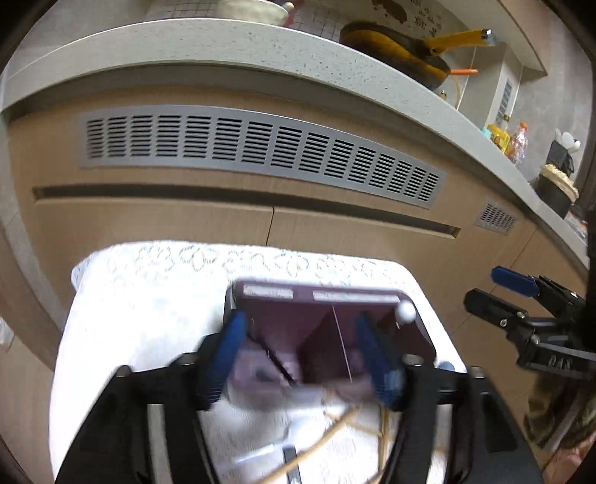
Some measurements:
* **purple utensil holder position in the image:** (328, 325)
